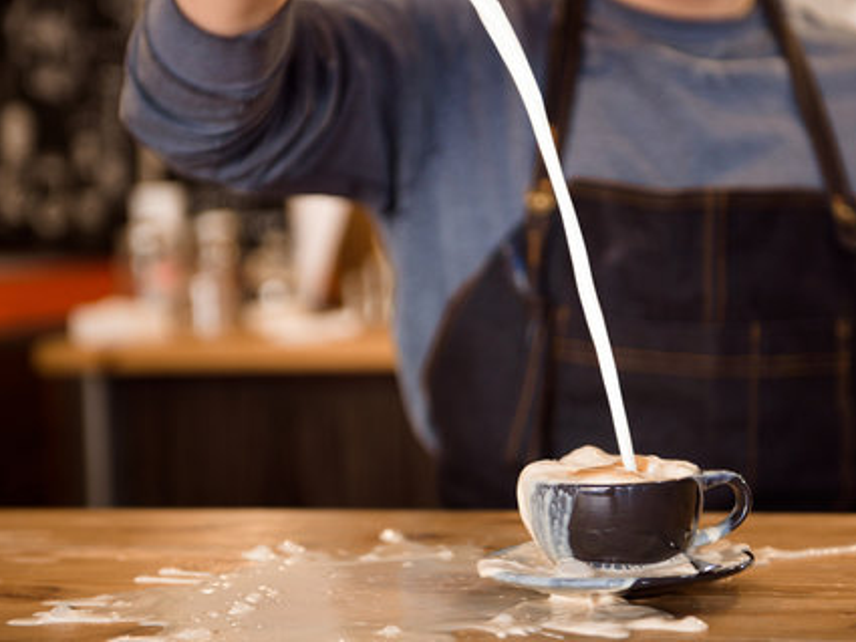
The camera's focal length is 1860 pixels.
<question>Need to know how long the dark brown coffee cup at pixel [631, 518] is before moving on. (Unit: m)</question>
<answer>It comes to about 0.115 meters.</answer>
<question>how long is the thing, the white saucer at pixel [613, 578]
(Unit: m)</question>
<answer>I'd put the white saucer at pixel [613, 578] at 0.145 meters.</answer>
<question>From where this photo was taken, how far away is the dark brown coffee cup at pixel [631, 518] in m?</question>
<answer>It's about 0.972 meters away.</answer>
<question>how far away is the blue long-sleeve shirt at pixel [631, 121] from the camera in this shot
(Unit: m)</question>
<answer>Maybe 1.433 meters.</answer>
